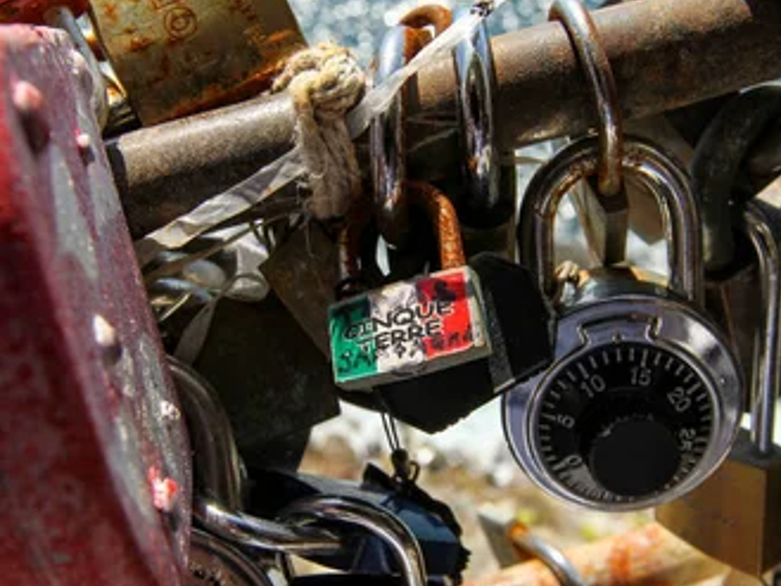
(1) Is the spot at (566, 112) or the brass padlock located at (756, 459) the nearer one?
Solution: The spot at (566, 112), I think.
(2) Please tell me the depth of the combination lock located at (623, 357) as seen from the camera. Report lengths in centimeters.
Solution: It's 36.1 centimeters away.
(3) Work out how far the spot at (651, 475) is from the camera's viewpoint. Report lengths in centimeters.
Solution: 36.0 centimeters, roughly.
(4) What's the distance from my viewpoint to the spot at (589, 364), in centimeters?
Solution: Looks like 36.3 centimeters.
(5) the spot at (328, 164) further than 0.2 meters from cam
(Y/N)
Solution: Y.
